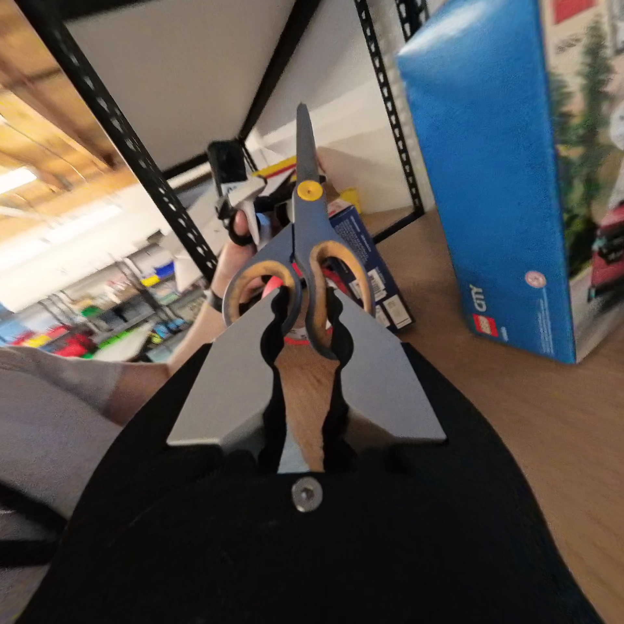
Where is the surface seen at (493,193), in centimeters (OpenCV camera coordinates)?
(11.0, -7.1, 15.8)

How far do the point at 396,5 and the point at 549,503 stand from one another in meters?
0.782

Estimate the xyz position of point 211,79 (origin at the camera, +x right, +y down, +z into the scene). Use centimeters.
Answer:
(-32.4, -74.8, 84.2)

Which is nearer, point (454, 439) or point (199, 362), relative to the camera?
point (454, 439)

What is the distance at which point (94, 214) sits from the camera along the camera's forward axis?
15.502 feet

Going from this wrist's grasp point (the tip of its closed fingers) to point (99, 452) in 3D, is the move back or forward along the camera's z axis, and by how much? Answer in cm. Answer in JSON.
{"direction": "forward", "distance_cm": 14.9}

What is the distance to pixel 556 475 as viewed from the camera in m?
0.135

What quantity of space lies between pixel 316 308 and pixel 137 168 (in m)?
0.455

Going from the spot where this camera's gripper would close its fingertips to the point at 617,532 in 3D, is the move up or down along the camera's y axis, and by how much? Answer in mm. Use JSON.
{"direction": "down", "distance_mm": 107}

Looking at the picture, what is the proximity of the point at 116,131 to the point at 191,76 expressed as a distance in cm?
56.8

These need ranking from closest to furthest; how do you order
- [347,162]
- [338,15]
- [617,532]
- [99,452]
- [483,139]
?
[617,532] < [483,139] < [99,452] < [338,15] < [347,162]

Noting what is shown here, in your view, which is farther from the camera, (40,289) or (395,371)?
(40,289)

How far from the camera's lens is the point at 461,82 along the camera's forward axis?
5.52 inches

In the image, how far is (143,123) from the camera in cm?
88.5

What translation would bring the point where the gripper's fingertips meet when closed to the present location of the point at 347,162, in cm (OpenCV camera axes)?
(13.1, -53.0, 79.5)

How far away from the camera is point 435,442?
6.3 centimetres

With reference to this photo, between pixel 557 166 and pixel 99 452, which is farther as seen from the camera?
pixel 99 452

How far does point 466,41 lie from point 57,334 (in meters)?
6.585

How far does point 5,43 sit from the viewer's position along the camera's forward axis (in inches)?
86.74

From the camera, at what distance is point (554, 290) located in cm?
16.0

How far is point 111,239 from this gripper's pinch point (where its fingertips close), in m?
6.182

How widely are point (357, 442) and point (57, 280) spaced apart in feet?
21.376

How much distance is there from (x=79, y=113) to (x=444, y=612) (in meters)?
5.252

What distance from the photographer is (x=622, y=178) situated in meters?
0.148

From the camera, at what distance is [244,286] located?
0.476ft

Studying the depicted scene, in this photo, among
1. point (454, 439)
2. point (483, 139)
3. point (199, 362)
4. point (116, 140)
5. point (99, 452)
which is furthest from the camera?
point (116, 140)

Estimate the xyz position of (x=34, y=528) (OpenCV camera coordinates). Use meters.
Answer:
(-0.236, 0.185, 0.223)
